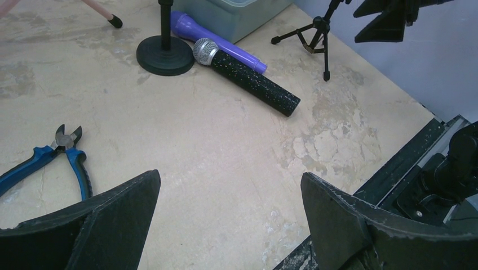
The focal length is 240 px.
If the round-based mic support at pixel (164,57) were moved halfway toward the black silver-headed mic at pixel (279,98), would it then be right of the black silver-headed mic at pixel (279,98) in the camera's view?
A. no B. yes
A.
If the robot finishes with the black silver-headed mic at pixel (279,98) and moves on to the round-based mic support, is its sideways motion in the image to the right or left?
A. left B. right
A.
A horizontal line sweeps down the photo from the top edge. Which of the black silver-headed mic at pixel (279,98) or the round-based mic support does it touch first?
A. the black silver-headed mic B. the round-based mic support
B.
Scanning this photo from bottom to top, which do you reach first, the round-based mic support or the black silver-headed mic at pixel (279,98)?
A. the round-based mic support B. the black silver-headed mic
B.
